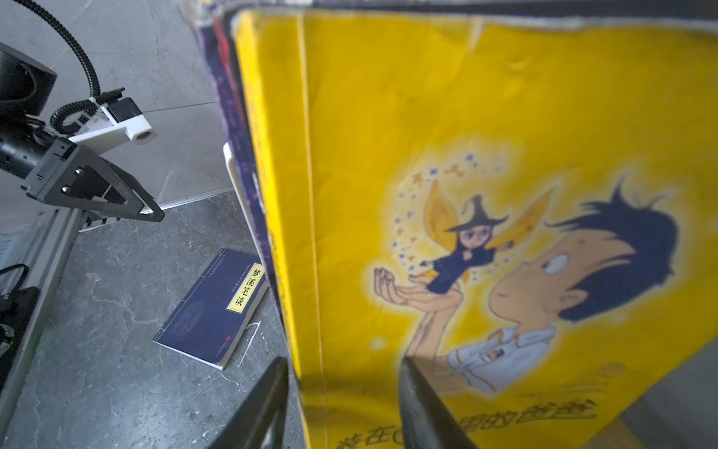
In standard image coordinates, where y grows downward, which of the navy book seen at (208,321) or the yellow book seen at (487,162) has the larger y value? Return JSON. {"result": "the navy book"}
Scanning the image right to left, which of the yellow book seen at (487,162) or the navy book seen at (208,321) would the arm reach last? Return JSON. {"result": "the navy book"}
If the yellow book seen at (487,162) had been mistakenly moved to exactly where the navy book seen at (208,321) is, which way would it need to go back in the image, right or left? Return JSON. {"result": "right"}
